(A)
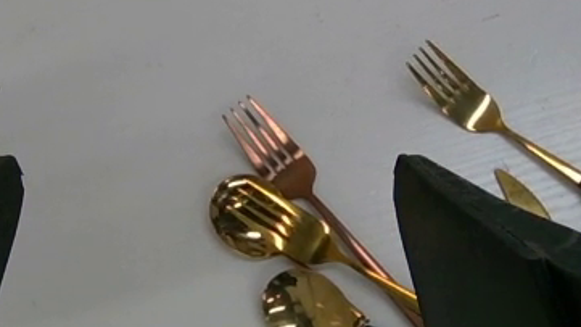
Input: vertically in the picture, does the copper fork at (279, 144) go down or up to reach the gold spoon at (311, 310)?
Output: down
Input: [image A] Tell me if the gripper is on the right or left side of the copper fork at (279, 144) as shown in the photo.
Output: left
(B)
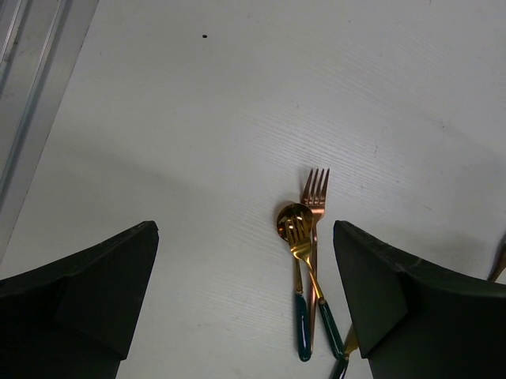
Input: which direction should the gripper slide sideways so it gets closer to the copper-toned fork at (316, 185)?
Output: right
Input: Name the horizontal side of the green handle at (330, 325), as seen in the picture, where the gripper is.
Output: left
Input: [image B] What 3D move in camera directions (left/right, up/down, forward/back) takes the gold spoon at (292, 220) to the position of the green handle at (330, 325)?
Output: right 47 mm, down 122 mm, forward 35 mm
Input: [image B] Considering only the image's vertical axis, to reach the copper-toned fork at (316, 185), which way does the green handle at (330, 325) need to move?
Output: up
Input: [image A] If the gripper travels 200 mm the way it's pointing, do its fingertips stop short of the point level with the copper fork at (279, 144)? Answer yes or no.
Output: no
